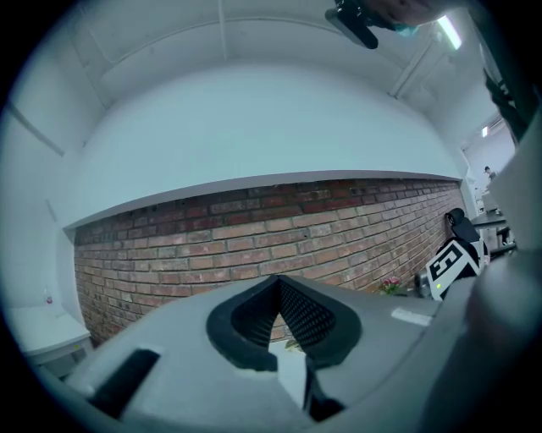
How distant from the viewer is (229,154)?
46.8cm

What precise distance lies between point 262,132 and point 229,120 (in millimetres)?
185

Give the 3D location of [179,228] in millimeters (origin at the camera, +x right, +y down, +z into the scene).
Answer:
(-436, 64, 518)

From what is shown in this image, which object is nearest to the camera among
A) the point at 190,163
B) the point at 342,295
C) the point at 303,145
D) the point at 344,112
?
the point at 342,295

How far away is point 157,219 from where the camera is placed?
1.692ft

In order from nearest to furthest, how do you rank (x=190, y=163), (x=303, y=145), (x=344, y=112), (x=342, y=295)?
(x=342, y=295) → (x=190, y=163) → (x=303, y=145) → (x=344, y=112)

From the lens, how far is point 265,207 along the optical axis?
1.886 feet

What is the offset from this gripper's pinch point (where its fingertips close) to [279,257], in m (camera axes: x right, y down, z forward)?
(0.019, 0.127, 0.414)

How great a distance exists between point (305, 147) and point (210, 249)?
60.3cm

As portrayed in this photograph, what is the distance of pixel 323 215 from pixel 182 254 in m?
0.682

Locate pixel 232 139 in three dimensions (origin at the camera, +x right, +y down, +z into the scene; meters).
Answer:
(-0.176, -0.324, 0.488)

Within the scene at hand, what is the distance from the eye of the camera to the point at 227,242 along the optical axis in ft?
1.715

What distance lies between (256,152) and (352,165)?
0.433 m

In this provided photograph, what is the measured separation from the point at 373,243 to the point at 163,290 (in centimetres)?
107.7

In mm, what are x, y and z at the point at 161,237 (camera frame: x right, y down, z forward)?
(-543, 107, 498)

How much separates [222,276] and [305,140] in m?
0.693

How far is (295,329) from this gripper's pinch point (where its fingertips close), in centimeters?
4.8

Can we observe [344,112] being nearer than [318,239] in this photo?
No

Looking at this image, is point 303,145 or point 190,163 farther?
point 303,145

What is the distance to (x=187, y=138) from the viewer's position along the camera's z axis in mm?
479

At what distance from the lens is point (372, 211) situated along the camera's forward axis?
0.621 metres

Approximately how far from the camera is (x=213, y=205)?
558 millimetres

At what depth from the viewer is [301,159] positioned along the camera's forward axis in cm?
48.8

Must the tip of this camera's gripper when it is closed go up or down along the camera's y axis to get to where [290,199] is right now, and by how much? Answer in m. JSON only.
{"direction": "up", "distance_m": 0.129}

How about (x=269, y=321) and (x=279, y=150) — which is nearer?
(x=269, y=321)

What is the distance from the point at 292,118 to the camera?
55.1 centimetres

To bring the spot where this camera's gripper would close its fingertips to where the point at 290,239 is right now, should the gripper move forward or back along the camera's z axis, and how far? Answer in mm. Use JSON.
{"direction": "forward", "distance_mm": 437}
